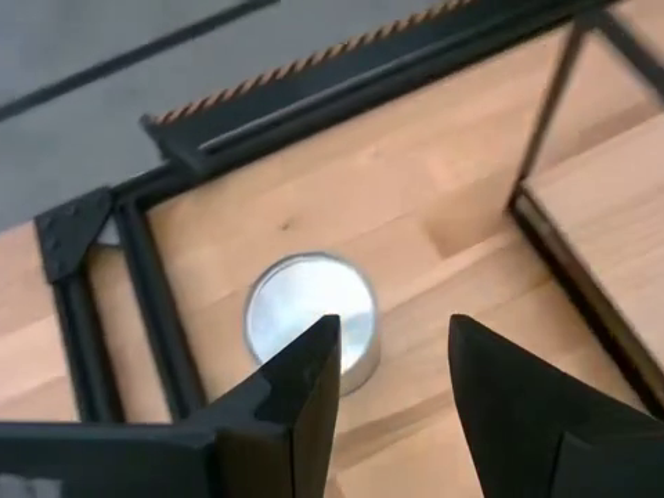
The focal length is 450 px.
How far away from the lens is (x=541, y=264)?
316mm

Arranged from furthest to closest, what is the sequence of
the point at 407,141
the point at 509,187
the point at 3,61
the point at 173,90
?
the point at 3,61 > the point at 173,90 > the point at 407,141 > the point at 509,187

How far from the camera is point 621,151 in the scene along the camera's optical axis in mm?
296

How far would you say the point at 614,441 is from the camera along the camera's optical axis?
4.8 cm

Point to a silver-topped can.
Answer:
(307,311)

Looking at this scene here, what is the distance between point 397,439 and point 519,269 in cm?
14.6

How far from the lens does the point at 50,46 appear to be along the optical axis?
1746 mm

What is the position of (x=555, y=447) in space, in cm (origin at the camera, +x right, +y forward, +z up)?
(3.0, 5.8, -2.7)

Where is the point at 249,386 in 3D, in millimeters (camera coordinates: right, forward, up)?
(-13, 69, -21)

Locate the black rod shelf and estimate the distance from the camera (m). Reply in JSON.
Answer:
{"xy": [624, 180], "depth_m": 0.288}

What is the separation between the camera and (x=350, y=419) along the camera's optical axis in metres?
0.291

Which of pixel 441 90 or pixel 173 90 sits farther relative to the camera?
pixel 173 90

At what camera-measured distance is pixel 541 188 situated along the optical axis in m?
0.293

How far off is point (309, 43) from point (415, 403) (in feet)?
5.131

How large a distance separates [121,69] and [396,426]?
5.796ft

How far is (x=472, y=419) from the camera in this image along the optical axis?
8.8cm

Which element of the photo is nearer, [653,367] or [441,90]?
[653,367]

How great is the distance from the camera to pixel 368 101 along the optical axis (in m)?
0.378

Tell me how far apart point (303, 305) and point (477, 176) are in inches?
7.71
